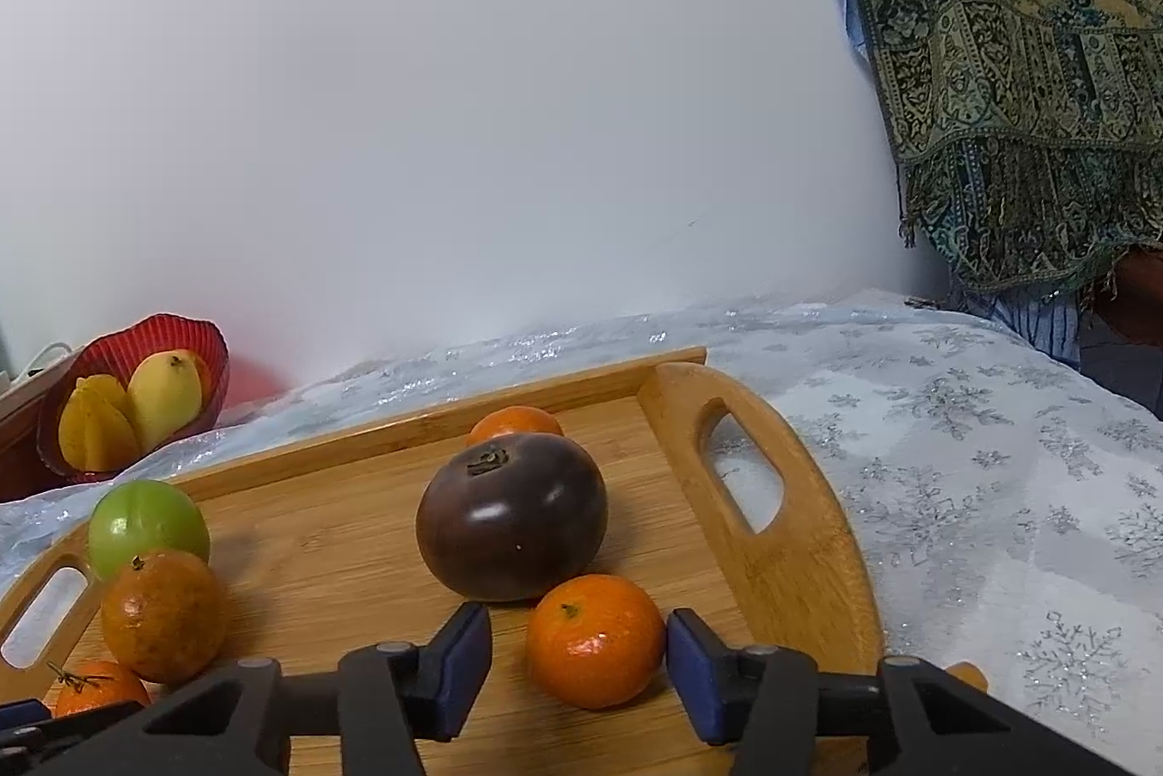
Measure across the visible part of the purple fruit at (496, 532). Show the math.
Real span ≈ 6.6 cm
Endpoints: (443, 586), (582, 447)
Apparent span = sqrt((582 - 443)^2 + (586 - 447)^2) = 197 px
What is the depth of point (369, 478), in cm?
32.3
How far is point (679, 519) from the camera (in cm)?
24.1
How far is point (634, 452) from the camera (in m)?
0.29
